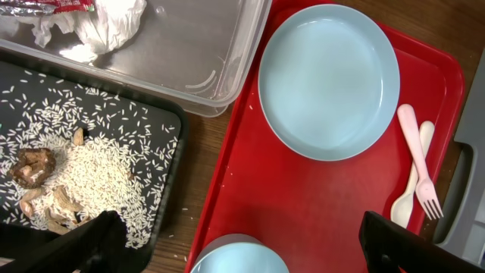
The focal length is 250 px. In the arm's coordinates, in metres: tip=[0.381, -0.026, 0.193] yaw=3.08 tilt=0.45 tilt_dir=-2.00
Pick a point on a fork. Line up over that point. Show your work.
Fork: at (427, 196)
Spot straight below the gripper: (213, 157)
Gap right in the image ≈ 0.289 m
Gap up in the image ≈ -0.054 m
Image right, in the arm's axes = (cos(yaw), sin(yaw)) = (cos(3.08), sin(3.08)) = (-0.998, 0.062)
Image up, in the arm's axes = (-sin(yaw), cos(yaw)) = (-0.062, -0.998)
Move = gap right × image right + gap up × image up = 0.289 × (-0.998, 0.062) + (-0.054) × (-0.062, -0.998) = (-0.285, 0.072) m
Goal = tip + move = (0.381, -0.026) + (-0.285, 0.072) = (0.096, 0.046) m
Distance to move = √((-0.285)² + 0.072²) = 0.294 m
Lined up to begin with (within 0.02 m)? 0.294 ≥ 0.02, so no
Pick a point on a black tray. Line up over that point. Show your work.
Black tray: at (20, 238)
Spot straight below the gripper: (213, 157)
Gap right in the image ≈ -0.200 m
Gap up in the image ≈ -0.082 m
Image right, in the arm's axes = (cos(yaw), sin(yaw)) = (cos(3.08), sin(3.08)) = (-0.998, 0.062)
Image up, in the arm's axes = (-sin(yaw), cos(yaw)) = (-0.062, -0.998)
Move = gap right × image right + gap up × image up = -0.200 × (-0.998, 0.062) + (-0.082) × (-0.062, -0.998) = (0.205, 0.069) m
Goal = tip + move = (0.381, -0.026) + (0.205, 0.069) = (0.586, 0.043) m
Distance to move = √(0.205² + 0.069²) = 0.216 m
Lined up to begin with (within 0.02 m)? 0.216 ≥ 0.02, so no
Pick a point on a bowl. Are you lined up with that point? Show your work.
Bowl: at (329, 80)
Spot straight below the gripper: (213, 157)
Gap right in the image ≈ 0.144 m
Gap up in the image ≈ 0.099 m
Image right, in the arm's axes = (cos(yaw), sin(yaw)) = (cos(3.08), sin(3.08)) = (-0.998, 0.062)
Image up, in the arm's axes = (-sin(yaw), cos(yaw)) = (-0.062, -0.998)
Move = gap right × image right + gap up × image up = 0.144 × (-0.998, 0.062) + 0.099 × (-0.062, -0.998) = (-0.150, -0.090) m
Goal = tip + move = (0.381, -0.026) + (-0.150, -0.090) = (0.231, -0.116) m
Distance to move = √((-0.150)² + (-0.090)²) = 0.175 m
Lined up (within 0.02 m)? 0.175 ≥ 0.02, so no
